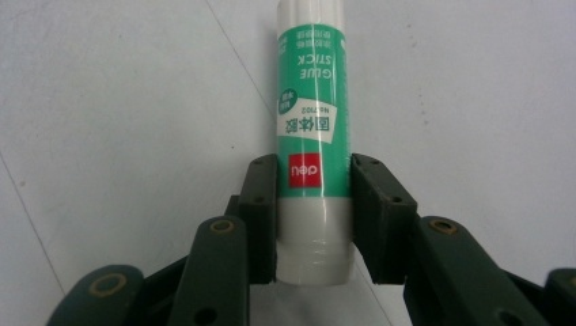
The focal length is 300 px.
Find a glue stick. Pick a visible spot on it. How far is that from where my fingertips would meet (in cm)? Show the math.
Where the fingertips would meet: pixel (310, 179), depth ≈ 11.2 cm
Glue stick: pixel (313, 147), depth ≈ 8.0 cm
Ahead = object depth − fingertip depth = 8.0 − 11.2 = -3.2 cm
Right of the fingertips ≈ -0.2 cm
Down from the fingertips ≈ -1.1 cm
Total distance = √(ahead² + right² + down²) = √((-3.2)² + (-0.2)² + (-1.1)²) = 3.4 cm
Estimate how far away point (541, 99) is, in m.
0.131
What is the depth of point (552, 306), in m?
0.055
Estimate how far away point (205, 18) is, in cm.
12.1
